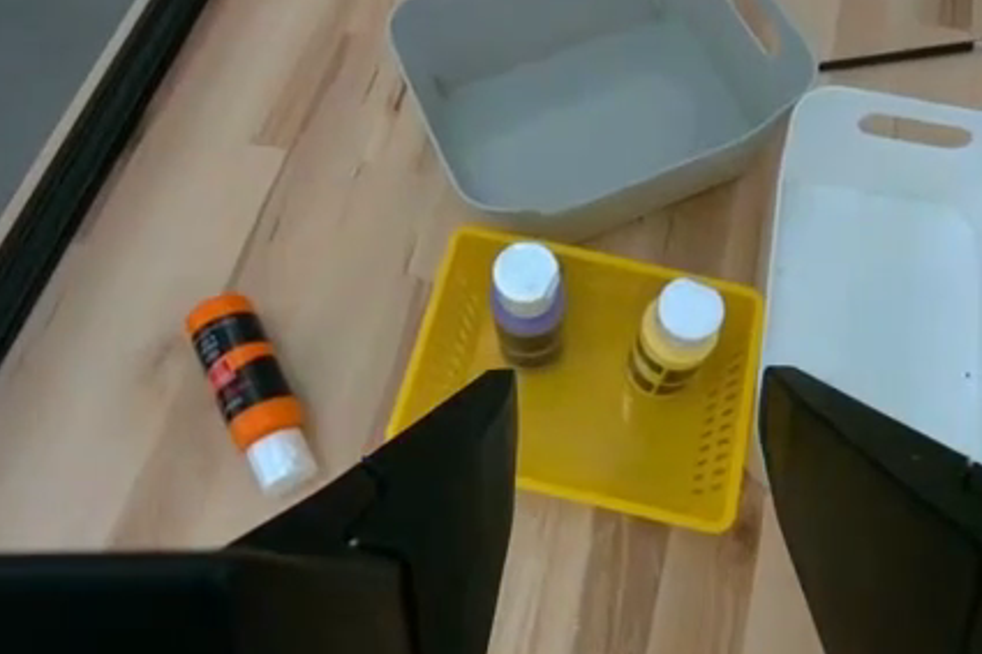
[request] Shove the purple paint bottle at (527,303) toward the yellow paint bottle at (675,336): does it go left or right in this picture?
[reply] Right.
[request] Suppose the camera were aimed squarely at the purple paint bottle at (527,303). Which way, left or right, should it pan to center the yellow paint bottle at (675,336)?
[reply] Right.
